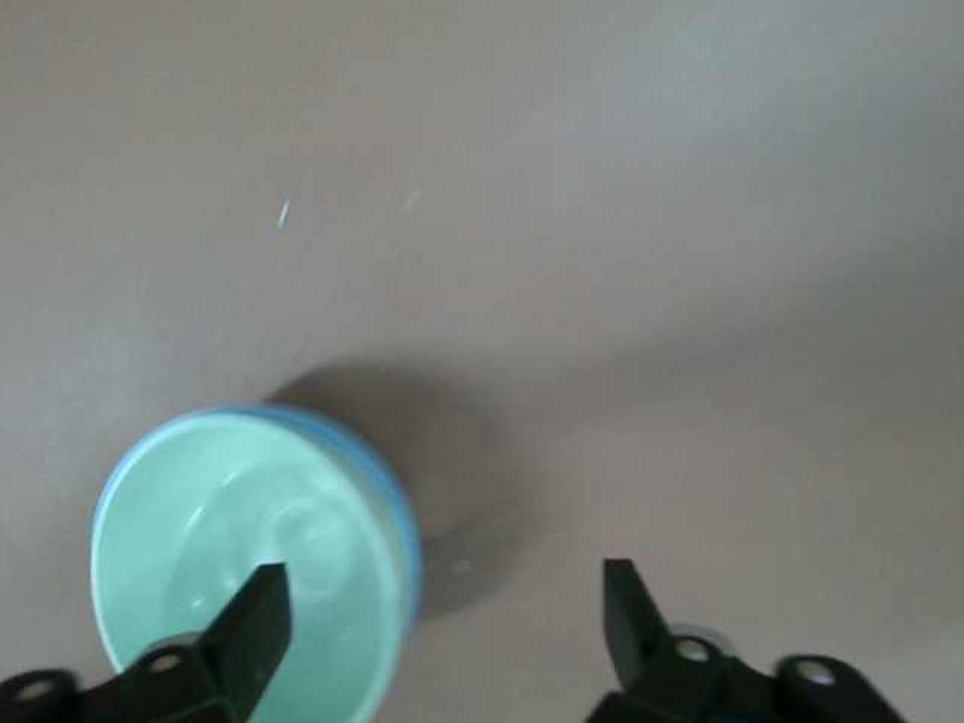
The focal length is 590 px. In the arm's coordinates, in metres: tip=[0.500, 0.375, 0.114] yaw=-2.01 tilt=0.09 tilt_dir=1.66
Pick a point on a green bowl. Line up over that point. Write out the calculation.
Green bowl: pixel (229, 490)
Spot straight below the gripper: (478, 454)
Gap right in the image ~ -0.110 m
Gap up in the image ~ -0.011 m
Image right, in the arm's axes = (cos(yaw), sin(yaw)) = (cos(-2.01), sin(-2.01)) = (-0.425, -0.905)
Image up, in the arm's axes = (-sin(yaw), cos(yaw)) = (0.905, -0.425)
Move = gap right * image right + gap up * image up = -0.110 * (-0.425, -0.905) + (-0.011) * (0.905, -0.425) = (0.037, 0.104) m
Target = tip + move = (0.500, 0.375) + (0.037, 0.104) = (0.537, 0.479) m
Distance to move = sqrt(0.037**2 + 0.104**2) = 0.110 m
Lined up before moving (within 0.02 m)? 0.110 >= 0.02, so no
